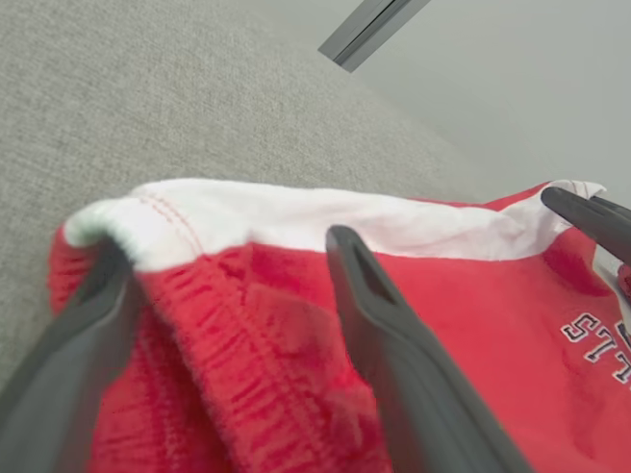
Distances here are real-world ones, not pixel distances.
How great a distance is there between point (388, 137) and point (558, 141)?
0.596 metres

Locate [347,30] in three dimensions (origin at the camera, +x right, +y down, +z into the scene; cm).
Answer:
(4.2, -27.0, 60.8)

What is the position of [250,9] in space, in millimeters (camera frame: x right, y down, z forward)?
(-39, -138, 273)

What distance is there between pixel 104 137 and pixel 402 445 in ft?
0.386

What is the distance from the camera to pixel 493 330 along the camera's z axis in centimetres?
20.5

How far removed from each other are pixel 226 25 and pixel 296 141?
0.081 m

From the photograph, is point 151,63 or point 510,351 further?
point 510,351

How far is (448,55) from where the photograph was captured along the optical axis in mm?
651

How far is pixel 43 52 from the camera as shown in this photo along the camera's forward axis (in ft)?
0.452

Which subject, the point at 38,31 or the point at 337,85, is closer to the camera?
the point at 38,31

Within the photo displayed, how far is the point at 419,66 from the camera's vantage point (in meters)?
0.662

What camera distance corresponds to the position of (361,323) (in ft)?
0.276

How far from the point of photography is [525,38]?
63.6 centimetres

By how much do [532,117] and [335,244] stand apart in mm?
737

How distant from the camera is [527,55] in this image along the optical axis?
0.655 meters

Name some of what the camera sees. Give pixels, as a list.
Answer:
- gathered elastic waistband [253,376]

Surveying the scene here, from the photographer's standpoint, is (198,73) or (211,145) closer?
(211,145)

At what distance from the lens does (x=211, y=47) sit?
0.211 m
